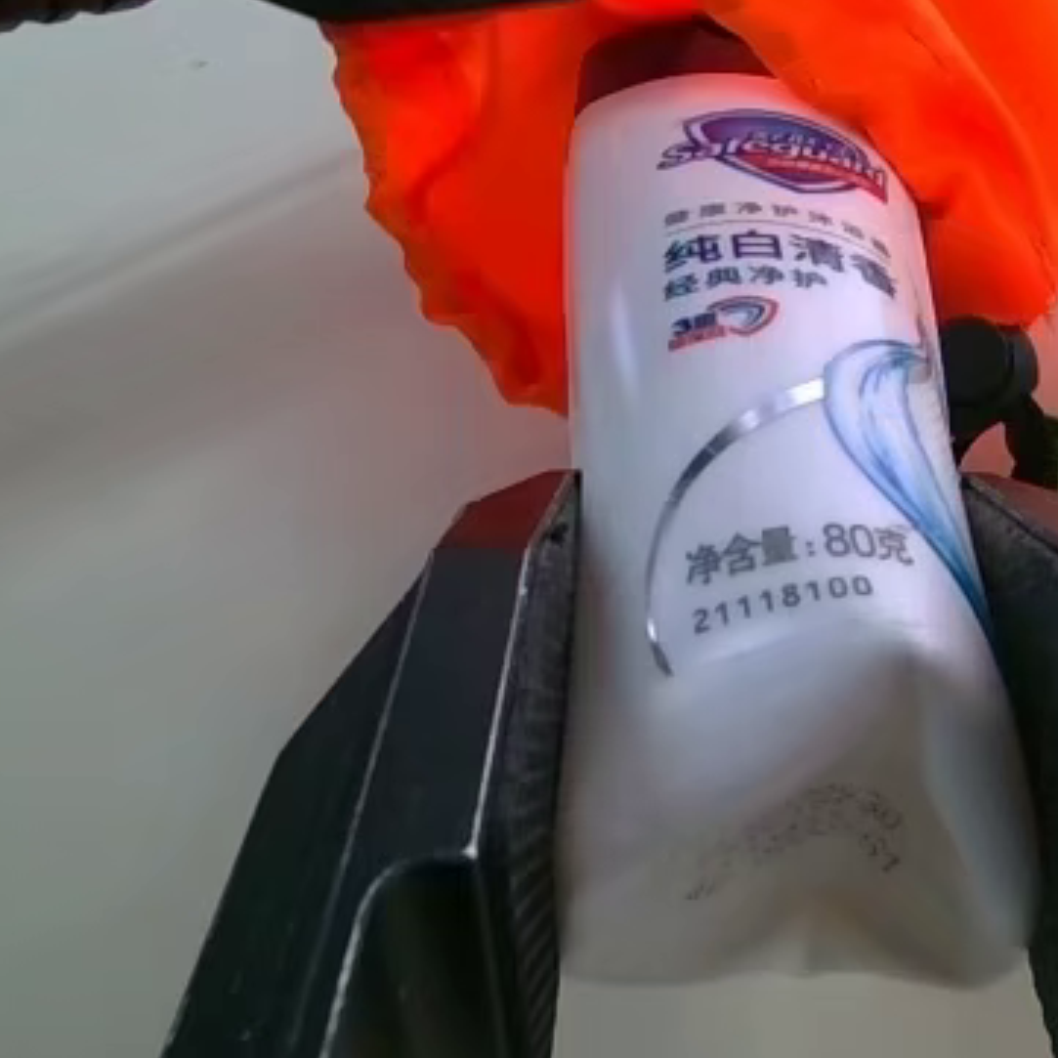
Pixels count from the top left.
Tell me how wide the white tube is. No need to be exact. Write numbers in words.
Three centimetres
